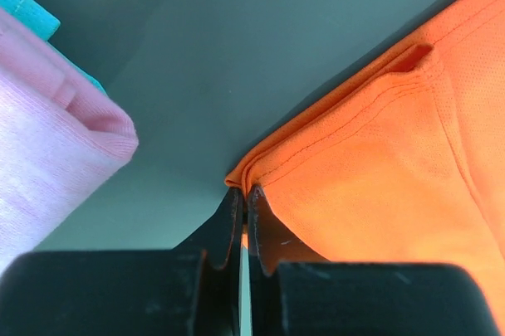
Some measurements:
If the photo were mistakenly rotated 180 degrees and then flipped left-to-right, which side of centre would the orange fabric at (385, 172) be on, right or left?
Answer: right
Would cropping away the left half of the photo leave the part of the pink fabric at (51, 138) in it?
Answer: no
